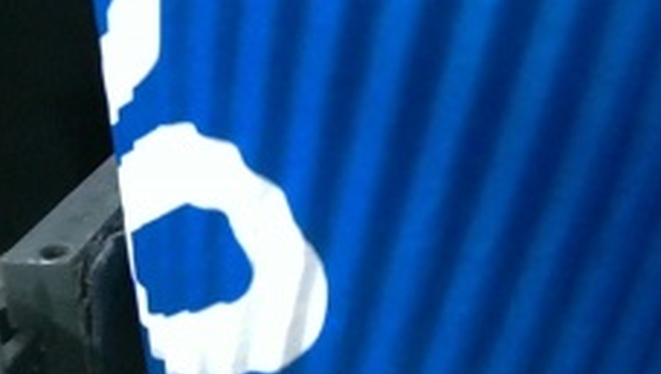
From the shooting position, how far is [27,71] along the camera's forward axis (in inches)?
45.27

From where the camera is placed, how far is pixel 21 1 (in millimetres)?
1083

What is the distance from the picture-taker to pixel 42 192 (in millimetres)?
1282

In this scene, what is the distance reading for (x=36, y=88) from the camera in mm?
1175

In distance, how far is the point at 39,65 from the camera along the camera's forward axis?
1156 millimetres

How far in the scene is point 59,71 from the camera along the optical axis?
118.7cm

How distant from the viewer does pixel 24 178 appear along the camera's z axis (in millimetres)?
1245

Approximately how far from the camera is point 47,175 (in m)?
1.270

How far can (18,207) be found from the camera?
1264 millimetres
